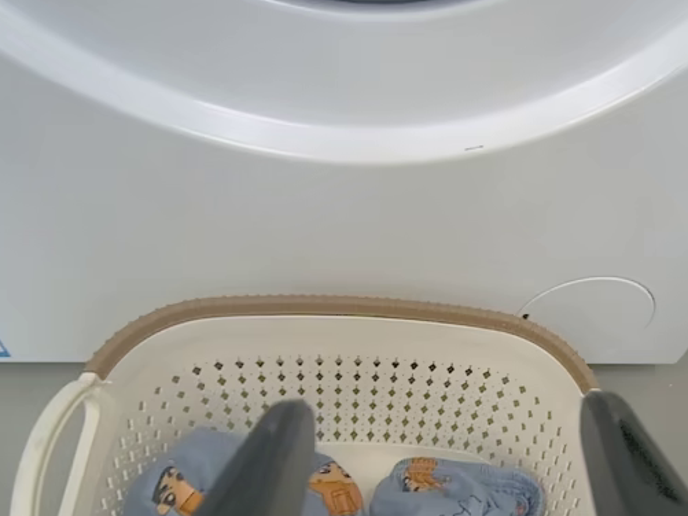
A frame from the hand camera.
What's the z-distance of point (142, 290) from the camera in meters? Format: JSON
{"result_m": 0.438}

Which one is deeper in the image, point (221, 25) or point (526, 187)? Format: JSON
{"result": "point (526, 187)"}

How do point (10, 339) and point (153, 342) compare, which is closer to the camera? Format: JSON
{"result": "point (153, 342)"}

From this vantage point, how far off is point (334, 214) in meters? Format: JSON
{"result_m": 0.387}

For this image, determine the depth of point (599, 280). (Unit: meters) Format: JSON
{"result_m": 0.433}

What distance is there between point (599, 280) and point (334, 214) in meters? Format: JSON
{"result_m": 0.185}

